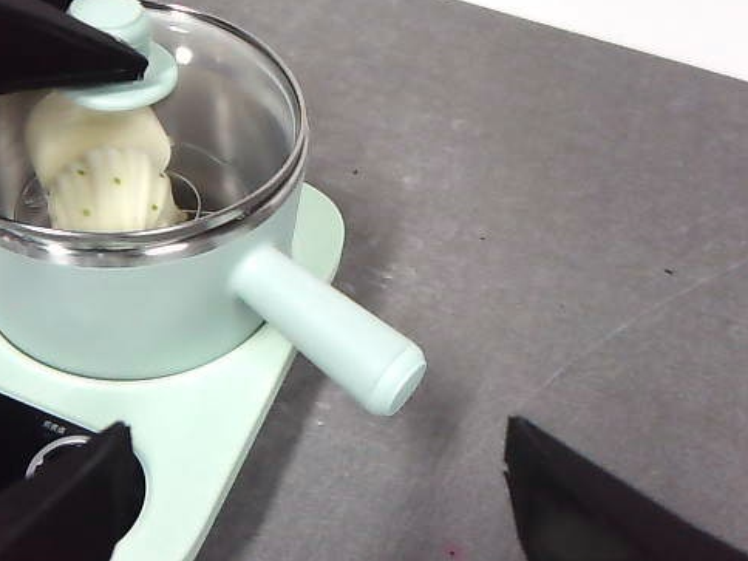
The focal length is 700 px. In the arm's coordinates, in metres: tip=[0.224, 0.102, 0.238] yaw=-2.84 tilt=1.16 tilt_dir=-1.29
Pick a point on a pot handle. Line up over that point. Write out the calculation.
Pot handle: pixel (348, 343)
Spot straight below the gripper: below the image
Error right in the image: about 0.015 m
Error up in the image: about 0.100 m
Image right, in the arm's axes = (cos(yaw), sin(yaw)) = (cos(-2.84), sin(-2.84)) = (-0.955, -0.297)
Image up, in the arm's axes = (-sin(yaw), cos(yaw)) = (0.297, -0.955)
Move = error right * image right + error up * image up = 0.015 * (-0.955, -0.297) + 0.100 * (0.297, -0.955) = (0.015, -0.100) m
New position = tip + move = (0.224, 0.102) + (0.015, -0.100) = (0.239, 0.002) m
Distance to move = sqrt(0.015^2 + (-0.100)^2) = 0.101 m
Lined up already (within 0.02 m)? 0.101 >= 0.02, so no
